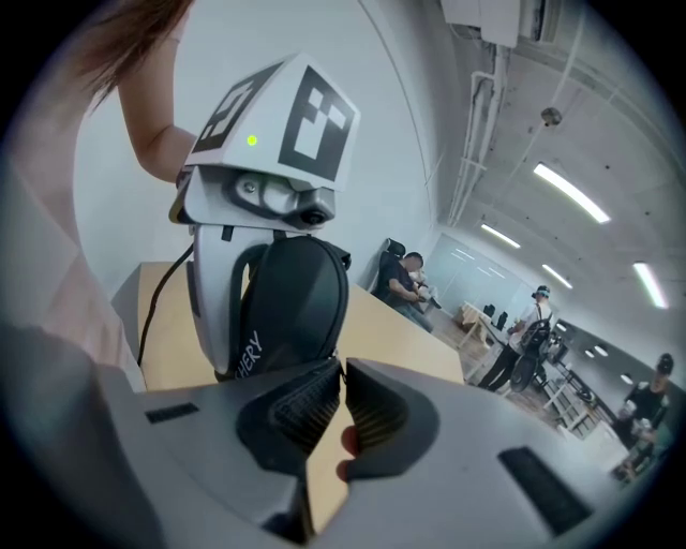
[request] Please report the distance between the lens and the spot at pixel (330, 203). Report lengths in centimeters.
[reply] approximately 12 centimeters
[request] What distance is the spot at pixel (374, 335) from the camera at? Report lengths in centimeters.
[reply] approximately 58 centimeters
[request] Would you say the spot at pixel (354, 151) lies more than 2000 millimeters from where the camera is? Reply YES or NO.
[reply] NO
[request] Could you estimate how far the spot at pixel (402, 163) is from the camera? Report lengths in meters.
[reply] approximately 1.22 meters
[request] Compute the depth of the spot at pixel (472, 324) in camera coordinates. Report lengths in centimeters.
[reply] approximately 347 centimeters
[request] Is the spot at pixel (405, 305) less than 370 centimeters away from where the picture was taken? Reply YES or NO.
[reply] YES
